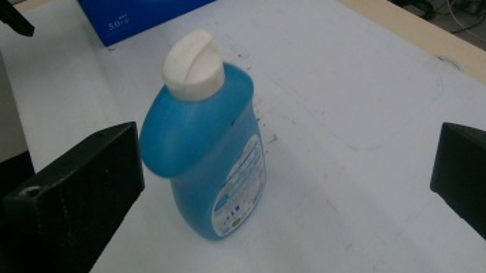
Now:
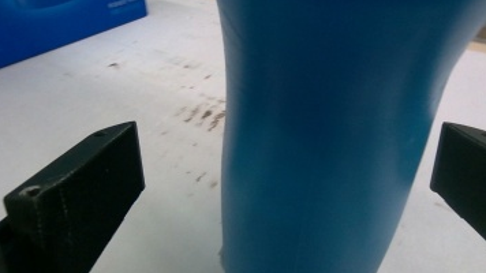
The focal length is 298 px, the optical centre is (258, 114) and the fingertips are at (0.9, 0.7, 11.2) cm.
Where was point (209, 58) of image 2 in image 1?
[258, 50]
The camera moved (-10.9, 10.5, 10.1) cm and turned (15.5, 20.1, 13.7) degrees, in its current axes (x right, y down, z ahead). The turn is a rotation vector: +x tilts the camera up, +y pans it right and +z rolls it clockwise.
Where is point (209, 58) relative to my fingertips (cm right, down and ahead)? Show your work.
Same point in image 1: (258, 50)
Lens distortion: small
With the camera's turn undone = (258, 50) rotated by (-15.5, -20.1, -13.7) degrees = (144, 145)
Parallax in y = 145 - 58 = 87 px
Pixels from centre = 145 - 114 = 31 px
Depth = (focal length × move down - pixels from centre × move ahead) / parallax = (298 × 10.5 - 31 × 10.1) / 87 = (3129 - 313.1) / 87 = 2815.9 / 87 = 32.4 cm
Right of the camera = (x - centre x) × depth / focal length = (209 - 258) × 32.4 / 298 = -5.3 cm
Down from the camera = (y - centre y) × depth / focal length = (58 - 114) × 32.4 / 298 = -6.1 cm
Offset = (right, down, depth) - fingertips = (-5.3, -6.1, 32.4) - (0.9, 0.7, 11.2) = (-6.2, -6.8, 21.2) cm
Between the fingers? no
